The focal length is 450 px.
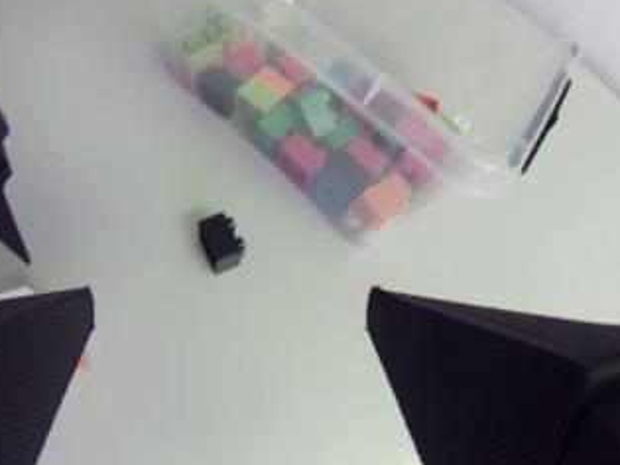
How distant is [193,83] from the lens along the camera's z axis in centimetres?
34.8

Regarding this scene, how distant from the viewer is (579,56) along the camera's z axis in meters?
0.234

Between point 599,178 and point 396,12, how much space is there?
30.4 cm

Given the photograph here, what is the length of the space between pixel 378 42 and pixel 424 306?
335 millimetres

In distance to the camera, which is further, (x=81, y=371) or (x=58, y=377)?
(x=81, y=371)

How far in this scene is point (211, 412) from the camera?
282mm

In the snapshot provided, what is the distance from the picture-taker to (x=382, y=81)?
0.579ft

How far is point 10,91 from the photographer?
13.17 inches

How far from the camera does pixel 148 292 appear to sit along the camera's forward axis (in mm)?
302

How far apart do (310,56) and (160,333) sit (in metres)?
0.210

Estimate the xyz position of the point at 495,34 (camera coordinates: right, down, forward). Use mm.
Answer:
(143, -141, 291)

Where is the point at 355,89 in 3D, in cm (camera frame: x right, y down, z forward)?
(2.1, -6.1, 18.6)

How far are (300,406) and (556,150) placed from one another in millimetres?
366

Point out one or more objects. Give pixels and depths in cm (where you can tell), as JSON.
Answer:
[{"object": "container", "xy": [520, 119]}, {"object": "black brick", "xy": [221, 239], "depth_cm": 29.4}]

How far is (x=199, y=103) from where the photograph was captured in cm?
36.5

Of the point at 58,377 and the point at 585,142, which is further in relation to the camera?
the point at 585,142

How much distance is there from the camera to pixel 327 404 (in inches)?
11.77
